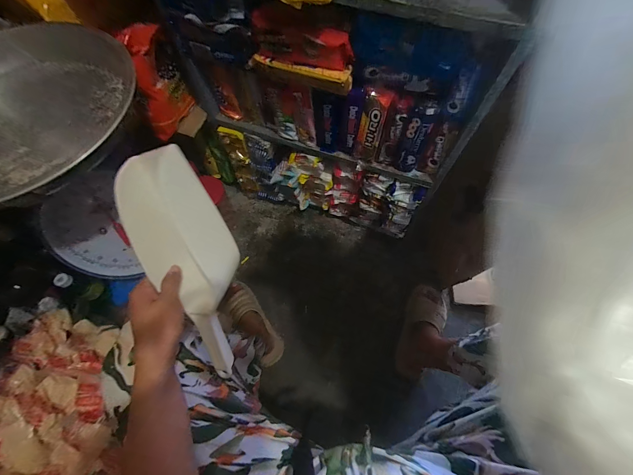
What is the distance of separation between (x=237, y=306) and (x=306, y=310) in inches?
7.90

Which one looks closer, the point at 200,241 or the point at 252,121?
the point at 200,241

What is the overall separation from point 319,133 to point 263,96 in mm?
132

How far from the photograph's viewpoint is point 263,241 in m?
0.899

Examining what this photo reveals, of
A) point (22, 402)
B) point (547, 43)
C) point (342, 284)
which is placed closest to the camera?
point (547, 43)

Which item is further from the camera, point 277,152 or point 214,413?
point 277,152

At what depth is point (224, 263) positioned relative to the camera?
1.037 feet

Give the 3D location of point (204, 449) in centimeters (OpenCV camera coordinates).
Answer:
(-12.2, 22.9, 30.0)

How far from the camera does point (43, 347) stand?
0.524m

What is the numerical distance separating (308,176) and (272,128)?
0.158m

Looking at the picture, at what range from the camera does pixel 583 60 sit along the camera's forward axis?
38.1cm

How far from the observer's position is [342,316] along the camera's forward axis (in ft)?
2.701

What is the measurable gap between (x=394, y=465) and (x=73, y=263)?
1.943ft

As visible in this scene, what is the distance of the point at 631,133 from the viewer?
0.347 metres

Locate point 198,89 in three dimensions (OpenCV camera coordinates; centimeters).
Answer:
(-26.0, -32.6, 60.9)

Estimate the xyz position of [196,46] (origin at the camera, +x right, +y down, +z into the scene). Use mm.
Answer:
(-211, -338, 488)

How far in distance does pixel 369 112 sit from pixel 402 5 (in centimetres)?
18.5

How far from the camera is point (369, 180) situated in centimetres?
65.7

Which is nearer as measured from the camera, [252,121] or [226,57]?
[226,57]

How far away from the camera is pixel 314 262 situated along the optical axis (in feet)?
2.879

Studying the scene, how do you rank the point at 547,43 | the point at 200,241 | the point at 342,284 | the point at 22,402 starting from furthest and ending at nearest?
the point at 342,284 → the point at 22,402 → the point at 547,43 → the point at 200,241

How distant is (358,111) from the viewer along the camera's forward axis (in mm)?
516

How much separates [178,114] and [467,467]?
2.614 feet
